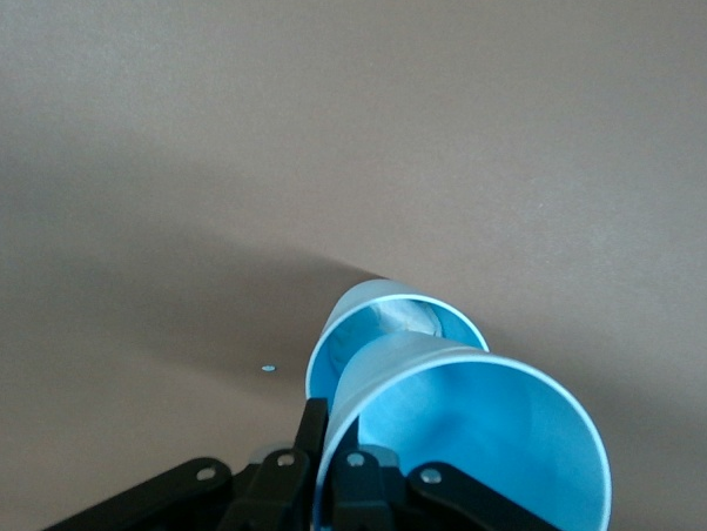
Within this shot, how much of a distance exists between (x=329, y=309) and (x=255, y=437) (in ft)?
0.291

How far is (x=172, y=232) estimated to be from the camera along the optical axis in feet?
0.815

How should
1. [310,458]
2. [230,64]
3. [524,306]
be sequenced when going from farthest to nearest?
[524,306] → [230,64] → [310,458]

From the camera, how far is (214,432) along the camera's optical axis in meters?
0.265

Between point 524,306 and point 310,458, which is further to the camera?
point 524,306

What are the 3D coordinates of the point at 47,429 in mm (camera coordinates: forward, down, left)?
(261, 94, 176)

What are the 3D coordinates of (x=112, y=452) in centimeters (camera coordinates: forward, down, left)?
(26.5, 10.9, 14.1)

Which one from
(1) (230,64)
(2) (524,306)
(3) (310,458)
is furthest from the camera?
(2) (524,306)

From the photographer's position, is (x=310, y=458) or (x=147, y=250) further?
(x=147, y=250)

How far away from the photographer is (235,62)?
0.780 feet

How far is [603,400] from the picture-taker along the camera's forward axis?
27.3cm

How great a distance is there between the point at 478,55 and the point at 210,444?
0.870 ft

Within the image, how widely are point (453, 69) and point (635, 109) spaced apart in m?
0.105

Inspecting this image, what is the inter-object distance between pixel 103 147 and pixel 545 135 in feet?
0.780

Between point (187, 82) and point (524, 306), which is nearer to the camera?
point (187, 82)

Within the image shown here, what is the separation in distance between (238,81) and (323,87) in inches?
1.74

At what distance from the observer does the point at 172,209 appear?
0.247 meters

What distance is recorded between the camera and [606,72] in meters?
0.245

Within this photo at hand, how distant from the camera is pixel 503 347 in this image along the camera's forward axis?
0.265m

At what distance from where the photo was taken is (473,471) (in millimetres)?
172

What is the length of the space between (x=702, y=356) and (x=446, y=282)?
167mm

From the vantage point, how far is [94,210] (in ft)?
0.806

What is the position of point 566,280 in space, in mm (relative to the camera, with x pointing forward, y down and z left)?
(261, 9, -124)
